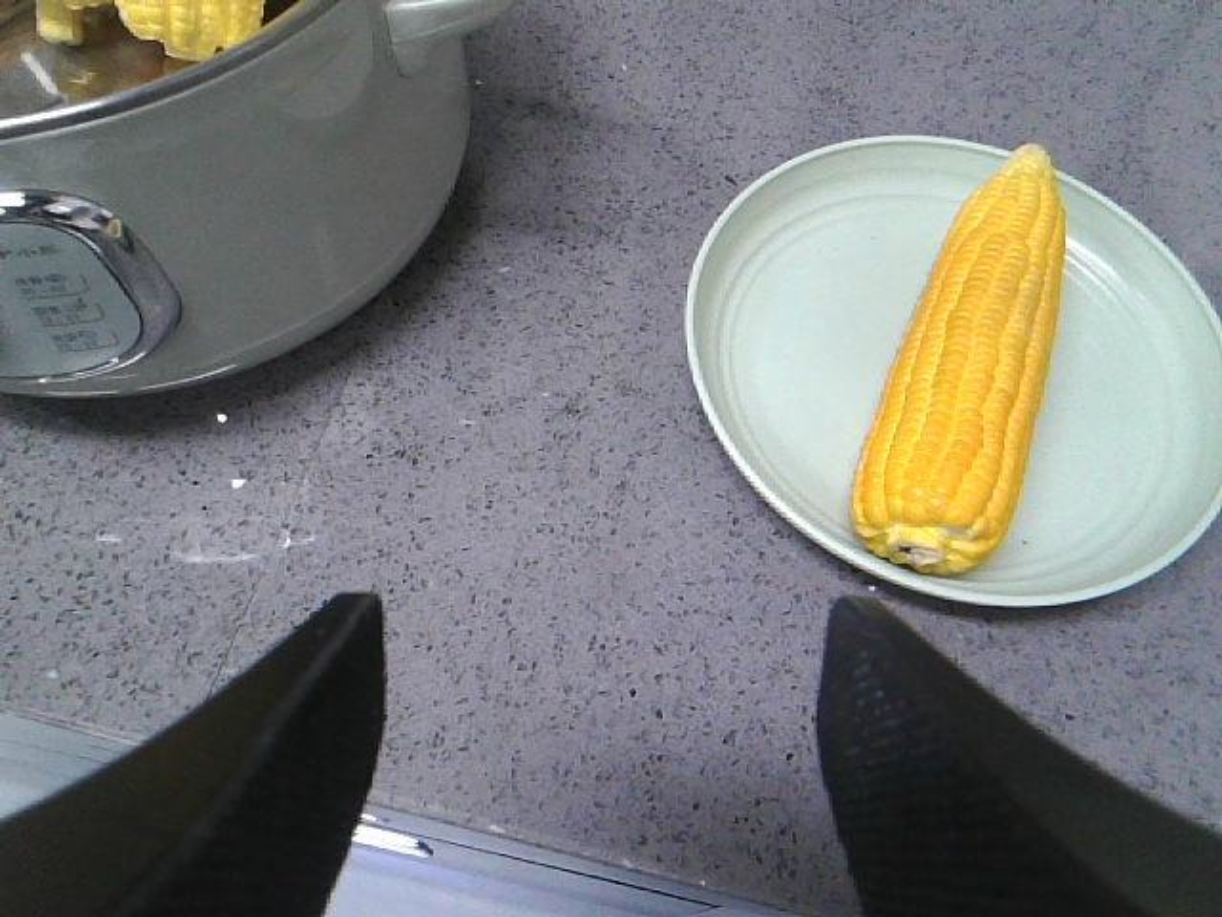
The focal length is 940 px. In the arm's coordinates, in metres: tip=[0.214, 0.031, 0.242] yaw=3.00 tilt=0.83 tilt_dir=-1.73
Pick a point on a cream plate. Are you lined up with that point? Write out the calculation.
Cream plate: at (808, 276)
Going straight down, the gripper lands at: (587, 797)
Offset right in the image ≈ 0.084 m
Offset up in the image ≈ 0.193 m
Image right, in the arm's axes = (cos(yaw), sin(yaw)) = (cos(3.00), sin(3.00)) = (-0.990, 0.141)
Image up, in the arm's axes = (-sin(yaw), cos(yaw)) = (-0.141, -0.990)
Move = offset right · image right + offset up · image up = 0.084 · (-0.990, 0.141) + 0.193 · (-0.141, -0.990) = (-0.110, -0.179) m
Target = tip + move = (0.214, 0.031) + (-0.110, -0.179) = (0.104, -0.148) m
Distance to move = √((-0.110)² + (-0.179)²) = 0.210 m
Lined up (within 0.02 m)? 0.210 ≥ 0.02, so no
